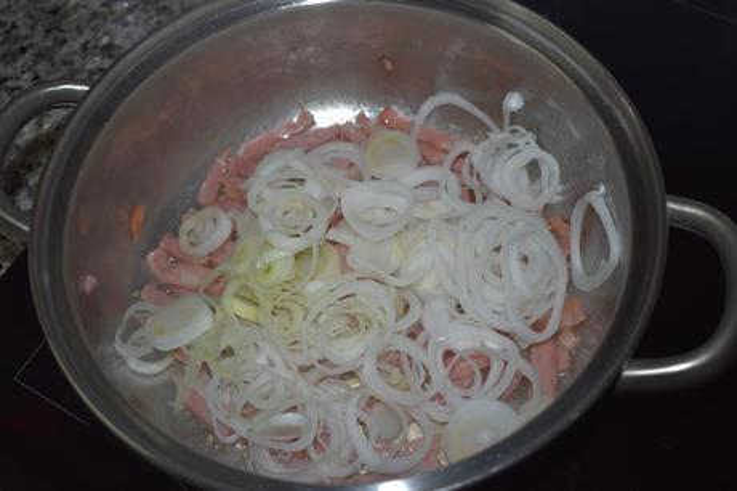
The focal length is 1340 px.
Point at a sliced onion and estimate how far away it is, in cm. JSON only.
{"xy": [575, 241], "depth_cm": 52.4}
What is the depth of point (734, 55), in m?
0.556
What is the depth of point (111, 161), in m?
0.524
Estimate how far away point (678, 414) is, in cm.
49.1
